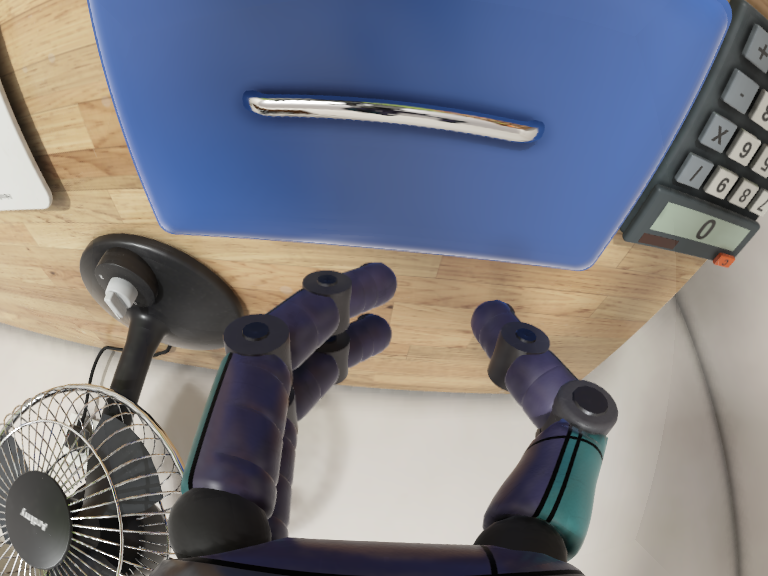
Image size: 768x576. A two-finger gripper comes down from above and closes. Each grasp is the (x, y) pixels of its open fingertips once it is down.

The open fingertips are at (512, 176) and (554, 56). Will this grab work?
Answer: No

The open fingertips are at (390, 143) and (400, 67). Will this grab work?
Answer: Yes

